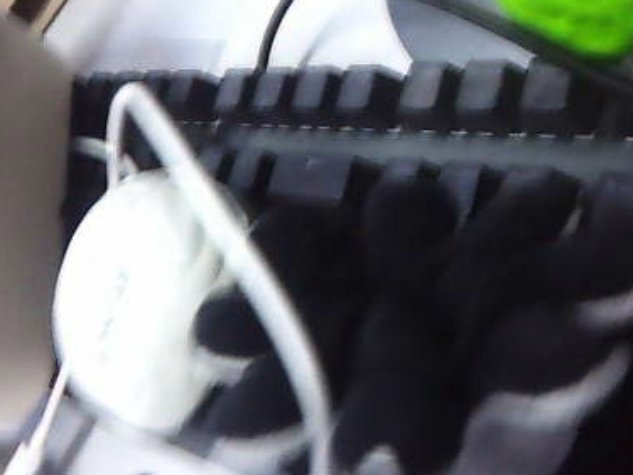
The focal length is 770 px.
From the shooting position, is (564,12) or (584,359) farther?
(564,12)

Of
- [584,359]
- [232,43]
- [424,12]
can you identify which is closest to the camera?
[584,359]

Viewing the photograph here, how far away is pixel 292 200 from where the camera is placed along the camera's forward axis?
0.783 feet

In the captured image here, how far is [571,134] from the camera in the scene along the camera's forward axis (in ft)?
0.641

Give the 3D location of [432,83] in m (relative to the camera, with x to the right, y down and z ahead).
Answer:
(0.033, -0.044, 0.215)

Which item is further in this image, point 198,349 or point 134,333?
point 134,333

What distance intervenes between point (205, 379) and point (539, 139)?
114mm

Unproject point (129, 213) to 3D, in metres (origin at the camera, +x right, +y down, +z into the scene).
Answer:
(-0.051, -0.007, 0.212)

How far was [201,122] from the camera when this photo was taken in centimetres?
28.9

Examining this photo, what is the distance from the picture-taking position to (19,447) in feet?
0.980

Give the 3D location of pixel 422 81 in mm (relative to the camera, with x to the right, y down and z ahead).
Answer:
(31, -45, 218)

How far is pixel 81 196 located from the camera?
0.305 m

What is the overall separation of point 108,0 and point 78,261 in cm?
27.3

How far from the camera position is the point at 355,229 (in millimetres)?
181

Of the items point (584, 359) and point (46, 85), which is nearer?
point (584, 359)

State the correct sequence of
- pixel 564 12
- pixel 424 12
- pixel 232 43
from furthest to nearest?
1. pixel 232 43
2. pixel 424 12
3. pixel 564 12

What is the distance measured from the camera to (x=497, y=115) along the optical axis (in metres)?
0.202

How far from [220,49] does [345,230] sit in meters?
0.207

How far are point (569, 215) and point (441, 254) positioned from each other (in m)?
0.030

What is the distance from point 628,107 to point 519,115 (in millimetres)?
30

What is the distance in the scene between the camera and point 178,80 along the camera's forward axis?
0.951ft

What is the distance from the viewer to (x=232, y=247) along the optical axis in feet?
0.490
